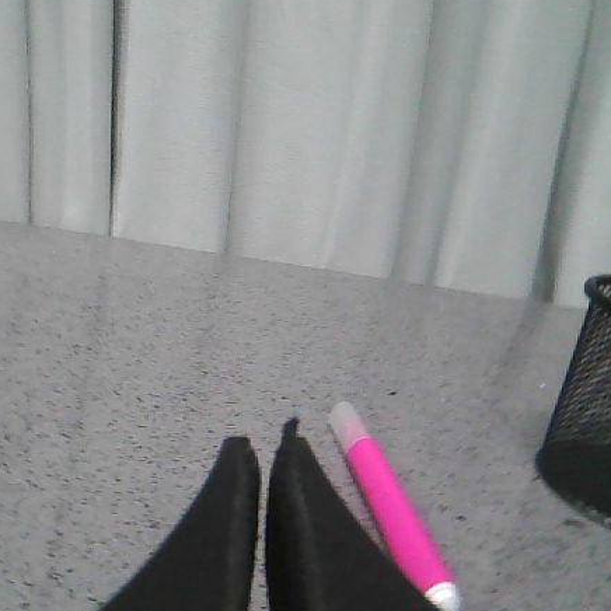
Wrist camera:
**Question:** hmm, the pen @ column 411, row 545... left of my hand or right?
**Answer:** Right.

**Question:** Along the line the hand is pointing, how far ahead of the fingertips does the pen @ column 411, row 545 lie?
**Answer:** 11.2 centimeters.

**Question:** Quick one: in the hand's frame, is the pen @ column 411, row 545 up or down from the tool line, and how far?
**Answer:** Down by 10.9 centimeters.

